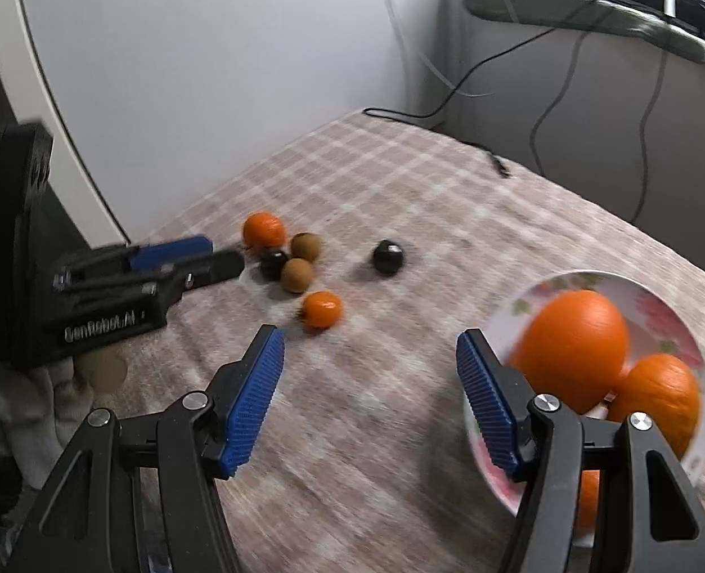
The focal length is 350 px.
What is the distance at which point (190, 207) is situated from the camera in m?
0.348

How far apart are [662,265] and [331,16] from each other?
1.568 ft

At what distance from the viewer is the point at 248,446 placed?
8.2 cm

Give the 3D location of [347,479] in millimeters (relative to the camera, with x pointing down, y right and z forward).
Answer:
(108, -4, 173)

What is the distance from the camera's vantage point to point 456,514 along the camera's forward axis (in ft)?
0.500

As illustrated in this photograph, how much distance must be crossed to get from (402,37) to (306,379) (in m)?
0.519

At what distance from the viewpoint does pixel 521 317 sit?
194 millimetres

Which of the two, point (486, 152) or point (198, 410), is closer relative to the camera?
point (198, 410)

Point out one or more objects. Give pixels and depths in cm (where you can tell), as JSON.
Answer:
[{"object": "mandarin", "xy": [264, 229], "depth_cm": 27.1}, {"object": "flowered plate", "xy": [664, 318]}, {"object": "small orange", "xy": [322, 309], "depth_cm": 22.9}]

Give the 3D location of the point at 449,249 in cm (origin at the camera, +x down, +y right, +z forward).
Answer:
(-2.9, 7.8, 27.1)

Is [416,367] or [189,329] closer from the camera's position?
[416,367]

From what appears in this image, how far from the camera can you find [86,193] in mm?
268

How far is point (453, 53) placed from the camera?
518 millimetres

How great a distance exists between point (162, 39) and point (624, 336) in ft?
1.441

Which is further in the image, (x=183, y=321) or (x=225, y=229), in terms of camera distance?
(x=225, y=229)

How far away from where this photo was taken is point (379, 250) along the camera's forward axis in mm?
260

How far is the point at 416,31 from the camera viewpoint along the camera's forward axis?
45.7 centimetres

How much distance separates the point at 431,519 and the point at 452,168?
317 millimetres
